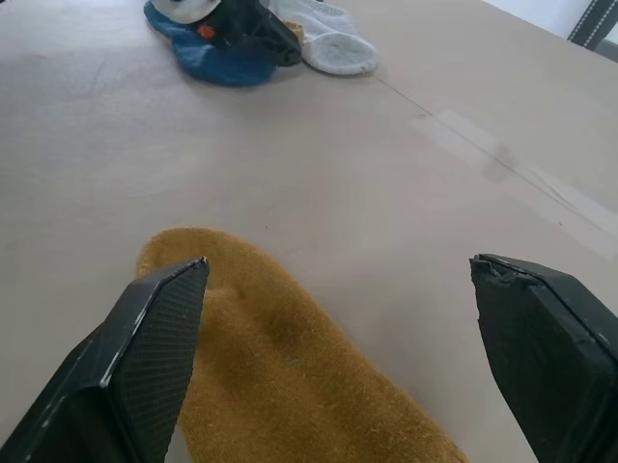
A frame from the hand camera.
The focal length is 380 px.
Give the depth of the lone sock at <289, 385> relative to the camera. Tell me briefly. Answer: Maybe 13 centimetres.
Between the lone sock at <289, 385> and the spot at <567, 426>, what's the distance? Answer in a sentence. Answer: I'd say 9 centimetres.
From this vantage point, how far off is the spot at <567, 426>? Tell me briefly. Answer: Roughly 6 centimetres.
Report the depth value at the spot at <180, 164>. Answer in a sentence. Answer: I'd say 23 centimetres.
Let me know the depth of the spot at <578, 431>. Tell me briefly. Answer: Maybe 6 centimetres.
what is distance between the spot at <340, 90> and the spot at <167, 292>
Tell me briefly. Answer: Estimated: 29 centimetres.
